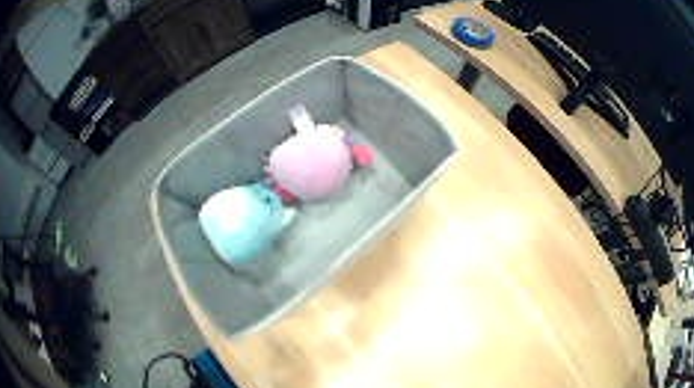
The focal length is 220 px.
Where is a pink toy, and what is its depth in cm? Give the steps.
Position in the image: (312, 164)
Edge pixels: (281, 146), (345, 183)
Size in the image = sqrt((345 - 281)^2 + (183 - 146)^2) = 74 px
Actual size ≈ 11.2 cm
Depth = focal length * actual size / size in the image = 220 * 11.2 / 74 = 33.3 cm
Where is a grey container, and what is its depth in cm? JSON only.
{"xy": [345, 93], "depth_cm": 36.9}
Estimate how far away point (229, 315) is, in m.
0.19
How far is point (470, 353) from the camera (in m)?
0.30
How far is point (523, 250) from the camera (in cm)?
36.7
